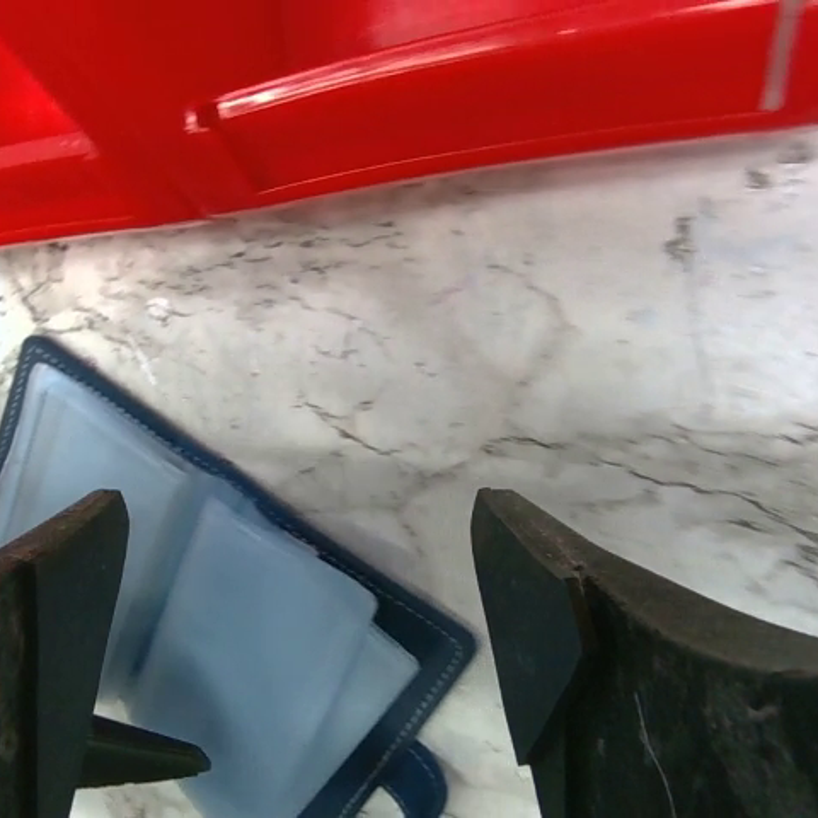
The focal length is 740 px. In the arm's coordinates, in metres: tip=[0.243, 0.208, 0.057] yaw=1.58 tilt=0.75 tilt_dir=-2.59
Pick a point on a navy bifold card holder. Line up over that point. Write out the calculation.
Navy bifold card holder: at (282, 660)
Where the gripper would land: (383, 445)
Error right in the image ≈ -0.023 m
Error up in the image ≈ -0.059 m
Image right, in the arm's axes = (cos(yaw), sin(yaw)) = (cos(1.58), sin(1.58)) = (-0.009, 1.000)
Image up, in the arm's axes = (-sin(yaw), cos(yaw)) = (-1.000, -0.009)
Move = error right * image right + error up * image up = -0.023 * (-0.009, 1.000) + (-0.059) * (-1.000, -0.009) = (0.059, -0.022) m
New position = tip + move = (0.243, 0.208) + (0.059, -0.022) = (0.302, 0.186) m
Distance to move = sqrt(0.059^2 + (-0.022)^2) = 0.063 m
Lined up to begin with (within 0.02 m)? 0.063 >= 0.02, so no
